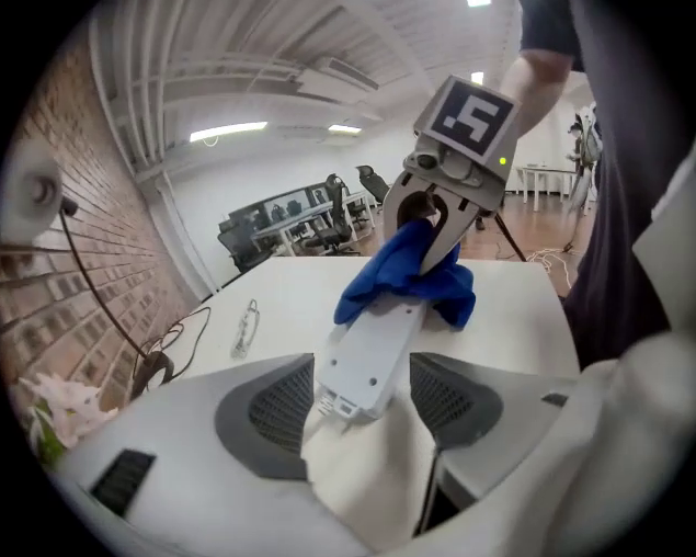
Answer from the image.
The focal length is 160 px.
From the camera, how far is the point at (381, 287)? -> 15.0 centimeters
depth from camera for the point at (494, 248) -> 146.5 centimeters
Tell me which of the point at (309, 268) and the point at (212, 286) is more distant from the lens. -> The point at (212, 286)
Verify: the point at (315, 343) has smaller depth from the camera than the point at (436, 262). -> No
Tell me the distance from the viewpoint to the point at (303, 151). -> 390.9 centimeters
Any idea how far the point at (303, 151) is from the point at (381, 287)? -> 535.3 centimeters
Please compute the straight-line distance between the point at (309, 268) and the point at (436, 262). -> 32.7 centimeters
